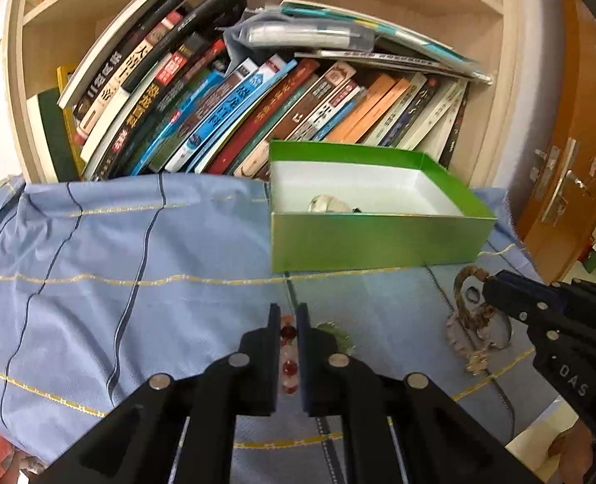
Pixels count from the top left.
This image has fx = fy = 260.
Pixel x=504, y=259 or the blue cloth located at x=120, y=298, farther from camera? Pixel x=504, y=259
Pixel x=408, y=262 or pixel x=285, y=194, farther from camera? Pixel x=285, y=194
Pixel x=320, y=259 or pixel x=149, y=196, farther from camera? Pixel x=149, y=196
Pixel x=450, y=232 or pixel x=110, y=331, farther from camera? Pixel x=450, y=232
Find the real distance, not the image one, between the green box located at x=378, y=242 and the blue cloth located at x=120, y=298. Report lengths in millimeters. 271 millimetres
